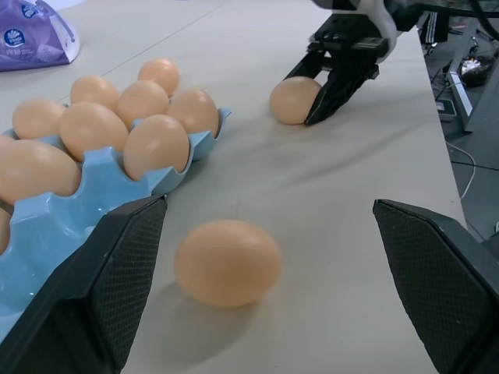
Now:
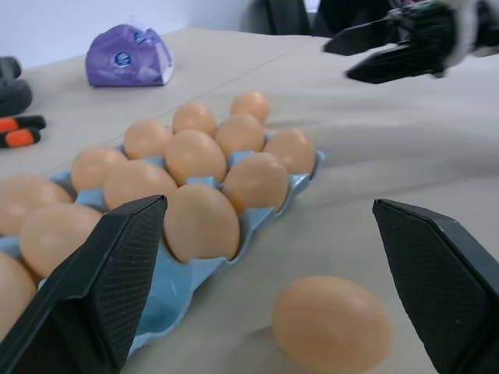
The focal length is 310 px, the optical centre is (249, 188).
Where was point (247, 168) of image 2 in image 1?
[143, 133]
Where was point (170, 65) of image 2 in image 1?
[73, 40]
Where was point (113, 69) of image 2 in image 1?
[5, 50]
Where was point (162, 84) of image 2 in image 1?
[68, 62]
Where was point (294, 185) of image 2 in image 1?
[195, 143]
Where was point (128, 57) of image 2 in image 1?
[20, 34]
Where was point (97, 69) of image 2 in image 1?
out of view
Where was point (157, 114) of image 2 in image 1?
[63, 95]
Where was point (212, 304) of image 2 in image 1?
hidden
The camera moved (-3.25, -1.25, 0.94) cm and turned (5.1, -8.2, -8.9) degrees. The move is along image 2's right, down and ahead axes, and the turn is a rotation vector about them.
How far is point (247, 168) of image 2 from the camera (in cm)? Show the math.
In image 1: (143, 133)
Lens distortion: small
With the camera's turn undone = (143, 133) rotated by (-5.1, 8.2, 8.9) degrees = (199, 151)
Shift in x = 199 - 247 = -48 px
Pixels from centre = 199 - 249 = -50 px
Depth = (focal length · move right - pixels from centre · move ahead) / shift = (310 · (-3.25) - (-50) · 0.94) / (-48) = (-1007.5 - (-47)) / (-48) = -960.5 / (-48) = 20.0 cm
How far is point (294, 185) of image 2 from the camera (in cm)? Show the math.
In image 1: (195, 143)
Lens distortion: small
With the camera's turn undone = (195, 143) rotated by (-5.1, 8.2, 8.9) degrees = (245, 167)
Shift in x = 245 - 294 = -49 px
Pixels from centre = 245 - 249 = -4 px
Depth = (focal length · move right - pixels from centre · move ahead) / shift = (310 · (-3.25) - (-4) · 0.94) / (-49) = (-1007.5 - (-3.76)) / (-49) = -1003.74 / (-49) = 20.5 cm
